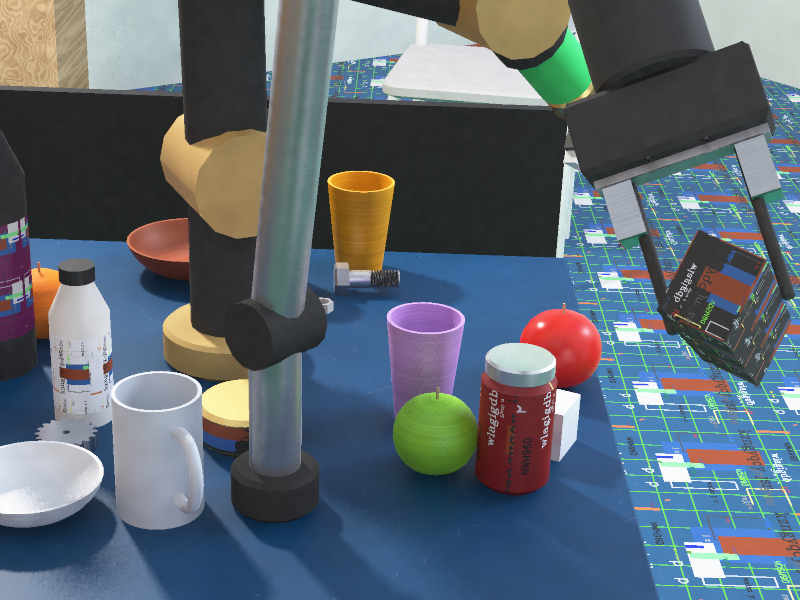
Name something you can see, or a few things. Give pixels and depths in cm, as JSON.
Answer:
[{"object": "bottle", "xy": [80, 346], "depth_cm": 119.1}, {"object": "mug", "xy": [158, 449], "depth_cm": 105.4}]

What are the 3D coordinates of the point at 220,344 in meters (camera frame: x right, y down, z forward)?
(-0.166, 0.041, 1.307)

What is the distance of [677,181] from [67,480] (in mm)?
3078

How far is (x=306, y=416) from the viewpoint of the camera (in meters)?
1.26

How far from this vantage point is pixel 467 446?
1.15 metres

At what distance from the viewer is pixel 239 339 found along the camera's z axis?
3.446 feet

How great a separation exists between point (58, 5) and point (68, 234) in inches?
49.22

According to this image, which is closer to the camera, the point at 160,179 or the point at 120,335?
the point at 120,335

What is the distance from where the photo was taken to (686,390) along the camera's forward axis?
2.77 metres

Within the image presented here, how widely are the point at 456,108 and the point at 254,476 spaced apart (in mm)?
781

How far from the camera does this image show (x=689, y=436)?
260.0 centimetres

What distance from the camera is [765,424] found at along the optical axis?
2.65 metres

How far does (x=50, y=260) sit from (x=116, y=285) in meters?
0.11

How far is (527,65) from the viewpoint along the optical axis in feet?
4.25

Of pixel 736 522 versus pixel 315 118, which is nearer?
pixel 315 118

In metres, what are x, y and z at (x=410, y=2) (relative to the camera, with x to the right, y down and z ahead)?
(0.009, -0.258, 1.226)

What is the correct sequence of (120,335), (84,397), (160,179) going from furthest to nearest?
(160,179), (120,335), (84,397)

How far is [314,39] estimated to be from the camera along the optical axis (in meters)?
0.94
